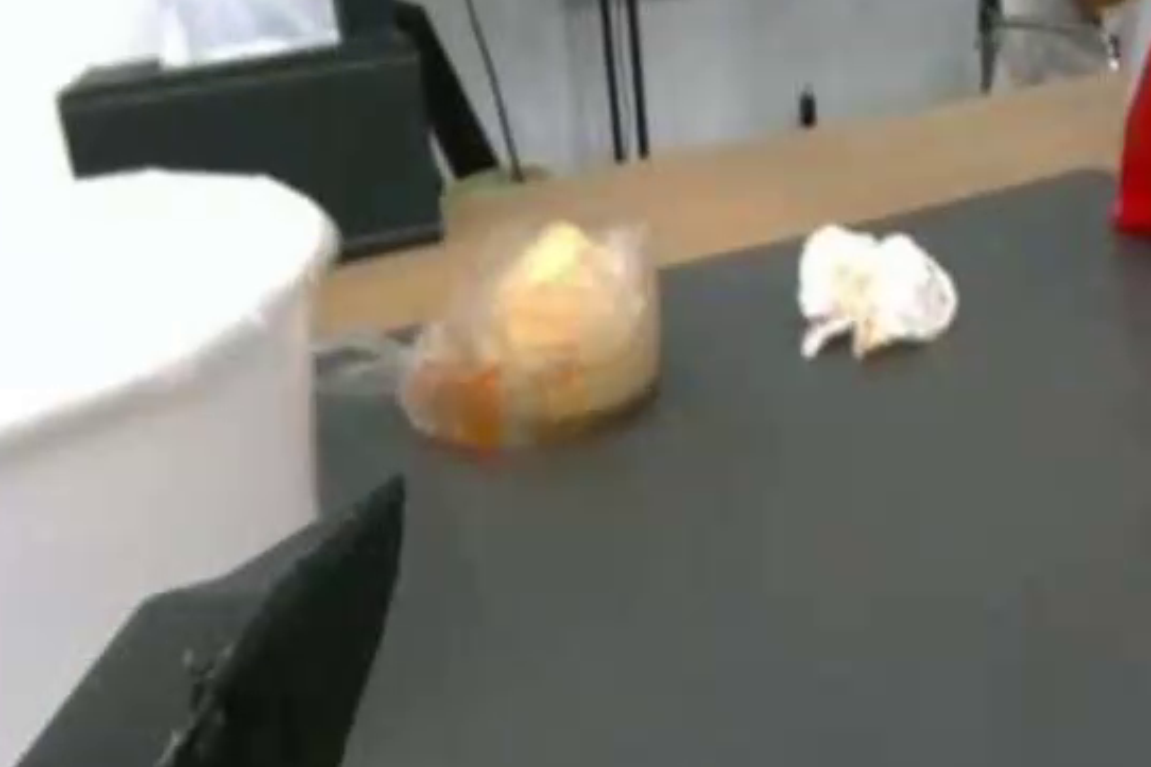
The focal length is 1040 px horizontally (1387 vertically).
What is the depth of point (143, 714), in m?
0.084
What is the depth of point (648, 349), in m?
0.404
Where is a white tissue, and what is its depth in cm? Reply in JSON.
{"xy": [882, 294], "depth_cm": 44.3}
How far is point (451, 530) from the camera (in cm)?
35.1
